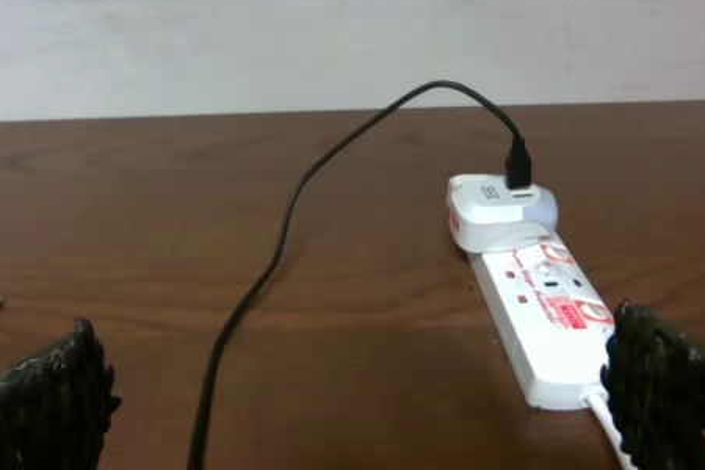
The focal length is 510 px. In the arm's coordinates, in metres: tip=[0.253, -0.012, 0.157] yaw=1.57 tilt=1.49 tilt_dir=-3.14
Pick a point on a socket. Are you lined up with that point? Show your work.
Socket: pixel (547, 321)
Where the gripper would land if it went straight down: below the picture
Error right in the picture ~ 0.112 m
Error up in the picture ~ 0.151 m
Picture right, in the arm's axes = (cos(yaw), sin(yaw)) = (cos(1.57), sin(1.57)) = (0.001, 1.000)
Picture up, in the arm's axes = (-sin(yaw), cos(yaw)) = (-1.000, 0.001)
Move = error right * picture right + error up * picture up = 0.112 * (0.001, 1.000) + 0.151 * (-1.000, 0.001) = (-0.151, 0.112) m
New position = tip + move = (0.253, -0.012) + (-0.151, 0.112) = (0.102, 0.100) m
Length of the move = sqrt((-0.151)**2 + 0.112**2) = 0.188 m
Lined up (within 0.02 m)? 0.188 >= 0.02, so no
